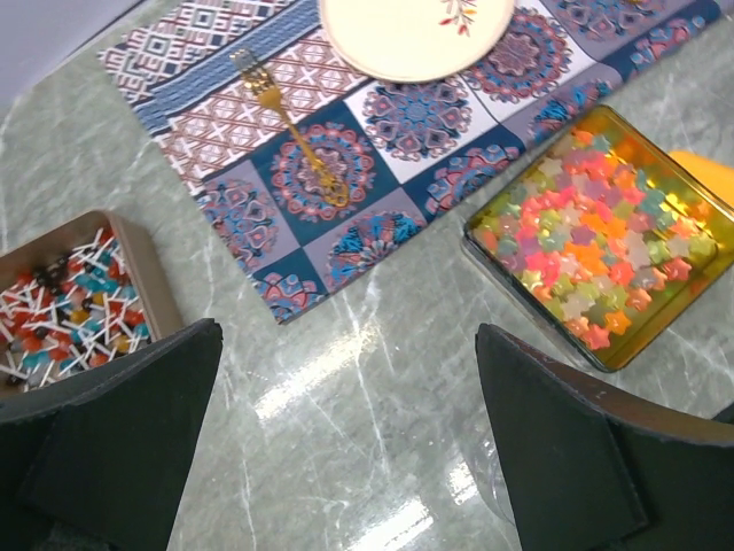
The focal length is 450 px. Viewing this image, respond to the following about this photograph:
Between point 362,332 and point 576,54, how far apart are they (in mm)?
355

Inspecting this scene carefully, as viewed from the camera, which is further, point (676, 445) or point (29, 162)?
point (29, 162)

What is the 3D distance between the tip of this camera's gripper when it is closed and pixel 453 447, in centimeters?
29.6

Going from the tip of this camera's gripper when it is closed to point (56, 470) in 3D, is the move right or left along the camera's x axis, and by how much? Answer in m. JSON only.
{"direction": "left", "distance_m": 0.044}

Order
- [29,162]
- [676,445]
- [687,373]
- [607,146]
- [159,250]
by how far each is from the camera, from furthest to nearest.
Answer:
[29,162], [159,250], [607,146], [687,373], [676,445]

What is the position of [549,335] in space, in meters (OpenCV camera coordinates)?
(0.166, 0.052, 0.403)

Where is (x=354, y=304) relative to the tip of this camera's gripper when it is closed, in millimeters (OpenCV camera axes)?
(-4, 8, 285)

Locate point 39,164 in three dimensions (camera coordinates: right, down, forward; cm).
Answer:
(-37.1, -12.9, 50.5)

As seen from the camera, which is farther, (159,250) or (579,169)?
(159,250)

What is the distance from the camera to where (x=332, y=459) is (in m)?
0.410

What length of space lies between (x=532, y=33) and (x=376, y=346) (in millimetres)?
361

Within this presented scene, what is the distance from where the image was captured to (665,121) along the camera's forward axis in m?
0.433

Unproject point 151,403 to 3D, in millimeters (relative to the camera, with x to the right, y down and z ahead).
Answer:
(-49, 29, 103)

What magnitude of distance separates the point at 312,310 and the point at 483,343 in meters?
0.310

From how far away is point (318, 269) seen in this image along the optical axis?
0.439m

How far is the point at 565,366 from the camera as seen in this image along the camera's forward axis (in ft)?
0.344

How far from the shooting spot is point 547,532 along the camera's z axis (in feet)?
0.298

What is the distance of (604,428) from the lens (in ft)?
0.227

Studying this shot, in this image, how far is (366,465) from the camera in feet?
1.332

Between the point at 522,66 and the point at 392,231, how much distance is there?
222mm

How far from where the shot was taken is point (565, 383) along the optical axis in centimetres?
9.2

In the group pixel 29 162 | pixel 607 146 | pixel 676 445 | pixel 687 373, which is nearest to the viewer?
pixel 676 445

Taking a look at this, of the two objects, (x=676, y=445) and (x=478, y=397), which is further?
(x=478, y=397)

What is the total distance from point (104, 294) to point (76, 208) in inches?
4.48

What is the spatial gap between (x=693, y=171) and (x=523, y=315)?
0.684 feet

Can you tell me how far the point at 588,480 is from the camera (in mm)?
74

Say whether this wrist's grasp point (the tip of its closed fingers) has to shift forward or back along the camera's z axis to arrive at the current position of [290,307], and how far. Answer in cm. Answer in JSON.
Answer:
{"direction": "forward", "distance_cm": 28.1}
